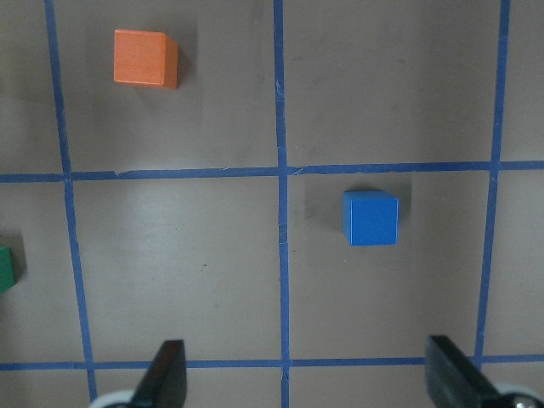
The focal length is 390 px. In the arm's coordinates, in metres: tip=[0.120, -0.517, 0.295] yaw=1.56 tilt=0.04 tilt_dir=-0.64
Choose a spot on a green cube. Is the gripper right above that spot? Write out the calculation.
Green cube: at (6, 269)
Going straight down, the gripper lands at: (291, 221)
Gap right in the image ~ -0.334 m
Gap up in the image ~ -0.051 m
Image right, in the arm's axes = (cos(yaw), sin(yaw)) = (cos(1.56), sin(1.56)) = (0.011, 1.000)
Image up, in the arm's axes = (-sin(yaw), cos(yaw)) = (-1.000, 0.011)
Move = gap right * image right + gap up * image up = -0.334 * (0.011, 1.000) + (-0.051) * (-1.000, 0.011) = (0.047, -0.335) m
Target = tip + move = (0.120, -0.517) + (0.047, -0.335) = (0.167, -0.852) m
Distance to move = sqrt(0.047**2 + (-0.335)**2) = 0.338 m
Lined up (within 0.02 m)? 0.338 >= 0.02, so no
